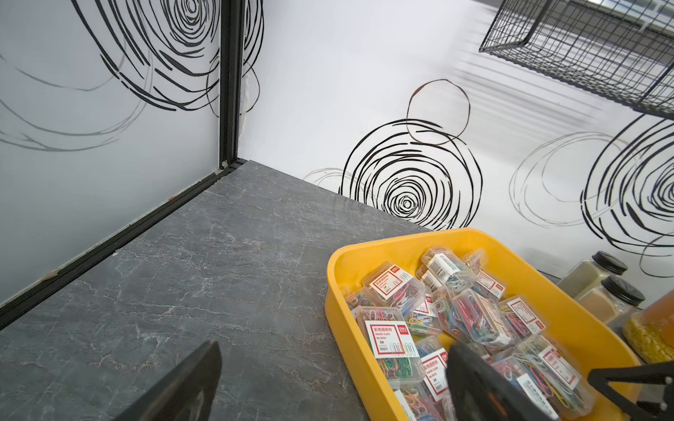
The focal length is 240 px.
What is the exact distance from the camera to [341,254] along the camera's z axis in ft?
0.935

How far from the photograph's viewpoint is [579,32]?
1.219ft

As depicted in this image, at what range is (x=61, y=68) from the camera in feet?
0.805

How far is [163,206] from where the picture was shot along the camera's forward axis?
1.386ft

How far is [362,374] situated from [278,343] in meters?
0.096

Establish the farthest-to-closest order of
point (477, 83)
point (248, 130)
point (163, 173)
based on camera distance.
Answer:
point (248, 130) > point (477, 83) > point (163, 173)

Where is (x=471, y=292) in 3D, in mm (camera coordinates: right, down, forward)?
(163, 94, 296)

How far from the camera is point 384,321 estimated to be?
0.251m

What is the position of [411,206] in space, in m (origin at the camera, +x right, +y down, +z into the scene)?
(0.177, -0.008, 0.578)

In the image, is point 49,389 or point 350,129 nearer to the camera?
point 49,389

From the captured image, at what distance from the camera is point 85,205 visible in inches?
11.92

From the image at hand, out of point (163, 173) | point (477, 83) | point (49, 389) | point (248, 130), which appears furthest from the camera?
point (248, 130)

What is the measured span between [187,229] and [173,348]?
0.159m

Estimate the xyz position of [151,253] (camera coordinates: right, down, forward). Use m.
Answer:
(-0.229, 0.050, 0.294)

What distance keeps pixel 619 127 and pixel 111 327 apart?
78.6cm

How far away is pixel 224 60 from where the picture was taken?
0.470 metres

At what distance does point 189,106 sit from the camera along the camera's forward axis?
16.82 inches

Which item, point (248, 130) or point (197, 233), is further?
point (248, 130)

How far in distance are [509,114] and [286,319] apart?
517 mm

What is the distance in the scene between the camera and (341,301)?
0.232 m

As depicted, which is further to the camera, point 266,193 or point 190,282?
point 266,193

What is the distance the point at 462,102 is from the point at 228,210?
46.9 cm

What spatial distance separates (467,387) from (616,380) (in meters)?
0.304
